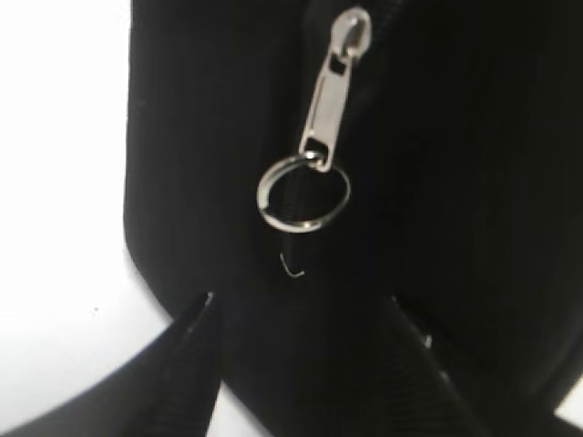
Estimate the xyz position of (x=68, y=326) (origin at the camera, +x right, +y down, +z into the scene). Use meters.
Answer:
(-0.087, 0.046, 0.173)

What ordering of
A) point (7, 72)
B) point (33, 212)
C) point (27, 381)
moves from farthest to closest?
point (7, 72) > point (33, 212) > point (27, 381)

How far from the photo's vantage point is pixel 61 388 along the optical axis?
6.19 inches

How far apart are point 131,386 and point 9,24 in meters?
0.30

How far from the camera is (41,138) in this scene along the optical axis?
231 mm

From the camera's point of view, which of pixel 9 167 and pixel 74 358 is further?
pixel 9 167

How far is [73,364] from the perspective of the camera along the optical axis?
0.537 ft

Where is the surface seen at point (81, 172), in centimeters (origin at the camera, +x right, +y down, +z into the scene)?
(-10.6, -1.7, 22.5)

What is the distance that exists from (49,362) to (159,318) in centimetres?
4.0

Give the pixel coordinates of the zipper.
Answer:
[319,128]

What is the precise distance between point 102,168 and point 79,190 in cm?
1.7

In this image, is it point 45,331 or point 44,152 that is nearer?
point 45,331

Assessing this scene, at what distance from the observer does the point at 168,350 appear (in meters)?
0.09

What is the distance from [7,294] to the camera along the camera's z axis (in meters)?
0.18

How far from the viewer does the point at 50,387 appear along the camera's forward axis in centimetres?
15.7

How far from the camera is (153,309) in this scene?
7.21 inches

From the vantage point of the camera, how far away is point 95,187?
8.69 inches

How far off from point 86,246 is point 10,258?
0.03 meters
